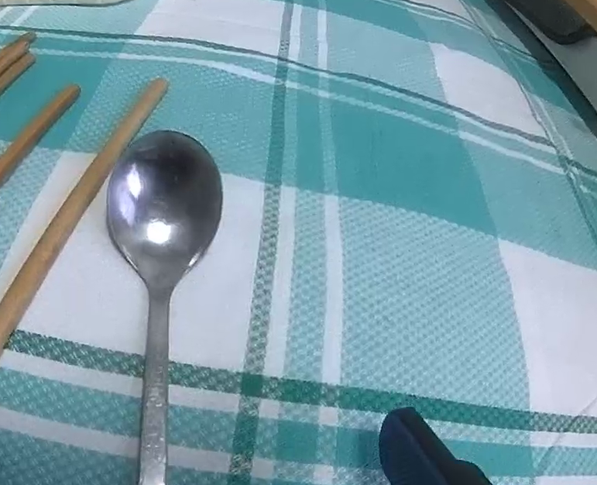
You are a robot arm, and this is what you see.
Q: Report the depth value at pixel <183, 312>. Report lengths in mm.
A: 131 mm
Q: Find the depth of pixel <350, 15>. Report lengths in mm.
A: 301 mm
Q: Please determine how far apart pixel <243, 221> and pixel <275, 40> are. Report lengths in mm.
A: 137 mm
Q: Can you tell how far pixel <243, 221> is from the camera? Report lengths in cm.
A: 15.8 cm
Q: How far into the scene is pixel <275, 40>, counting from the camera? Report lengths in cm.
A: 24.7 cm
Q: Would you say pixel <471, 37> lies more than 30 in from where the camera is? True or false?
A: false
